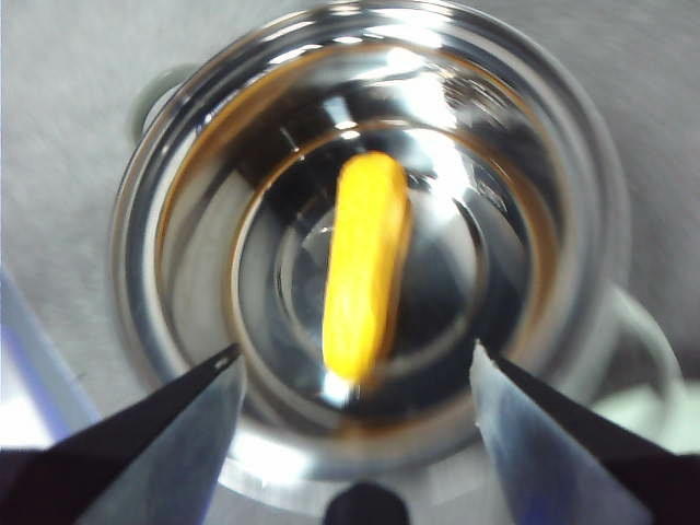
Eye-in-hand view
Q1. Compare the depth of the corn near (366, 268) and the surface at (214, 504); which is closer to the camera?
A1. The corn near (366, 268).

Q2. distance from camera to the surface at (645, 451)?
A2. Around 3.1 in.

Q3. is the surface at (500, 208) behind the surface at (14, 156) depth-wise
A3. No.

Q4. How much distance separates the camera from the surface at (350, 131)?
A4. Around 12.3 in.

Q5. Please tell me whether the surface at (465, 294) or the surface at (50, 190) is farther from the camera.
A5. The surface at (50, 190).

